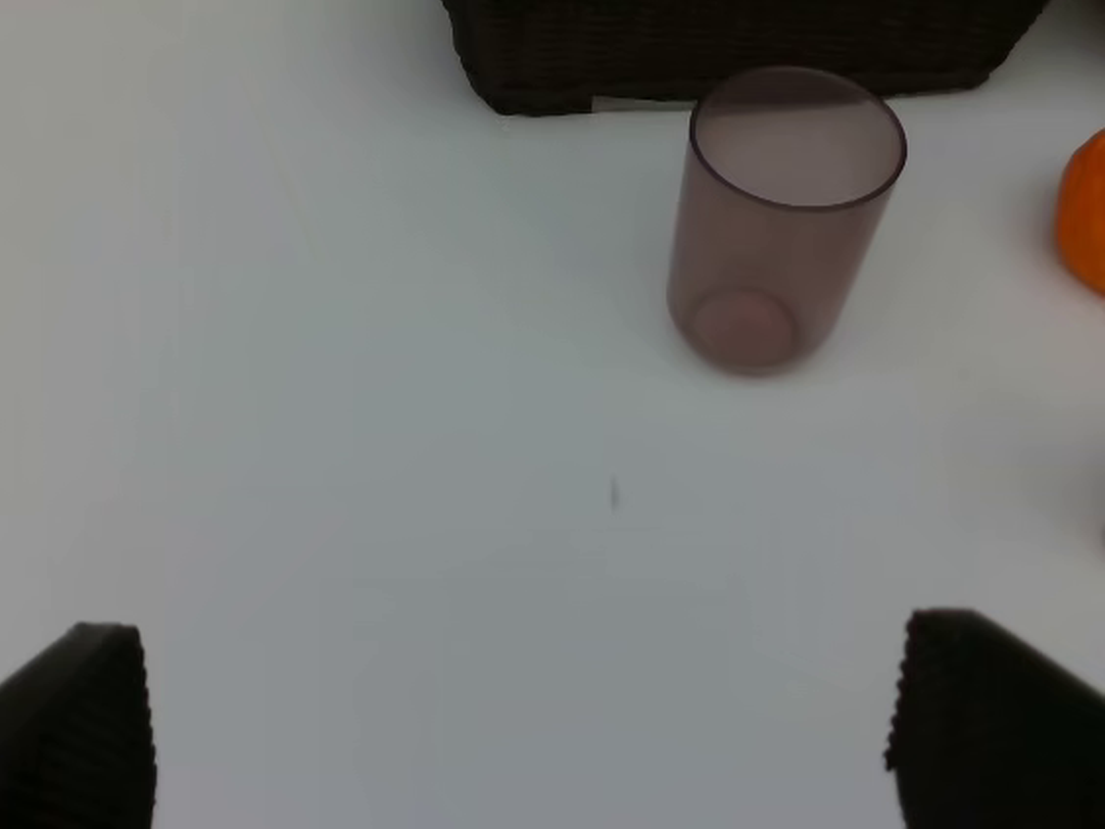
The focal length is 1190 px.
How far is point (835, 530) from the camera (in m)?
0.408
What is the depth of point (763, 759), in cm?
35.8
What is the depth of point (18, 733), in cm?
9.2
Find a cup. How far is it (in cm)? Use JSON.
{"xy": [782, 212], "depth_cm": 37.2}
